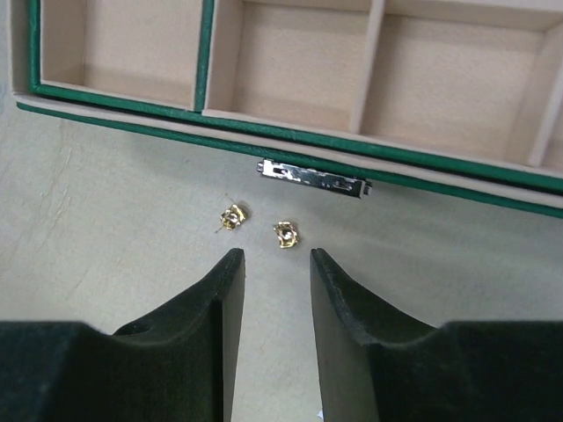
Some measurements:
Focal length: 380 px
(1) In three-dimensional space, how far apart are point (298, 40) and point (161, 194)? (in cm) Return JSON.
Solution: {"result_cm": 11.1}
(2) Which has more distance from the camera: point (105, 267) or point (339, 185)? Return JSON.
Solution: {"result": "point (105, 267)"}
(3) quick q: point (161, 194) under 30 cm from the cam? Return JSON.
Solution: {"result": true}
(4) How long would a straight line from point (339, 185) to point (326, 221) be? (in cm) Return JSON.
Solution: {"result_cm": 6.4}
